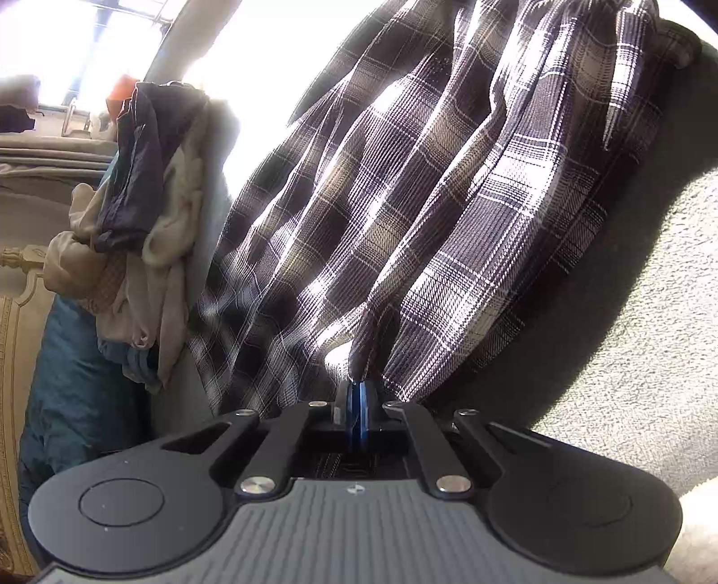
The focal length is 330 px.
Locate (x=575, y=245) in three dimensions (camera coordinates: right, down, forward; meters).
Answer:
(0.094, -0.027, 0.122)

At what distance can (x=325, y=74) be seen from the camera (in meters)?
0.205

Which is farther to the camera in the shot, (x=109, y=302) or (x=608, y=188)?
(x=109, y=302)

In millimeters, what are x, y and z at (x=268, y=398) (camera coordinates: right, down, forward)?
(-74, 74, 266)

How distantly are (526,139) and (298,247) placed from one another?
0.522 feet

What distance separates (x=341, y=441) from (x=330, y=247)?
157 mm

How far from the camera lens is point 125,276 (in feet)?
1.519

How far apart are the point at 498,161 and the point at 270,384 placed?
0.742 ft

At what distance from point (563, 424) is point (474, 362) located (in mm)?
55

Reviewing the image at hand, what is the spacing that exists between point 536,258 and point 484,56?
113 millimetres

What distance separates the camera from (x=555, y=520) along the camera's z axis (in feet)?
0.143

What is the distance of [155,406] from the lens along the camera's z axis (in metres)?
0.566

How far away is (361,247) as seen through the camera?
0.624 feet

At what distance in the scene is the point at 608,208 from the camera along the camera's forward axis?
0.113 m

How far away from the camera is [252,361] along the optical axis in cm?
27.2

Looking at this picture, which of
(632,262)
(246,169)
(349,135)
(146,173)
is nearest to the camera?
(632,262)

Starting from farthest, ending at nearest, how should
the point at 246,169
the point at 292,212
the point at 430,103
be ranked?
the point at 246,169 > the point at 292,212 > the point at 430,103

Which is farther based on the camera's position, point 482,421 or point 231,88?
point 231,88

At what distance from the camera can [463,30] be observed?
5.45 inches

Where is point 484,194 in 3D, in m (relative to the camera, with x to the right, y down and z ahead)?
(0.058, -0.052, 0.140)

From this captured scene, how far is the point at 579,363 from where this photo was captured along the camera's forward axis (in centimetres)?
12.4

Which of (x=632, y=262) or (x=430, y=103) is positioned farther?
(x=430, y=103)

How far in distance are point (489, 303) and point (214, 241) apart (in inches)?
13.45
